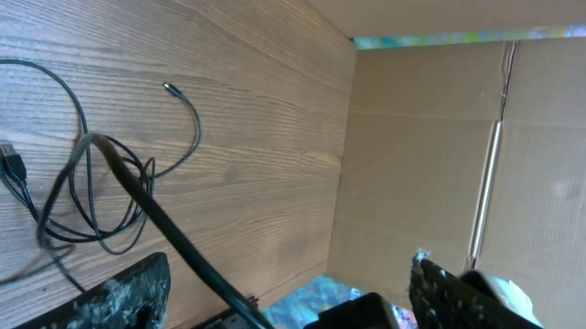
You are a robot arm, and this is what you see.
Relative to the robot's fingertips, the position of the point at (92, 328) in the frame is lower.
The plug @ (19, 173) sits 34 centimeters from the camera.
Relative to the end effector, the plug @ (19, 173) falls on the left.
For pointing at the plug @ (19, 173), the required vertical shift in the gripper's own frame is down.
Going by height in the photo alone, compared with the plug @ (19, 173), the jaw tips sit lower.
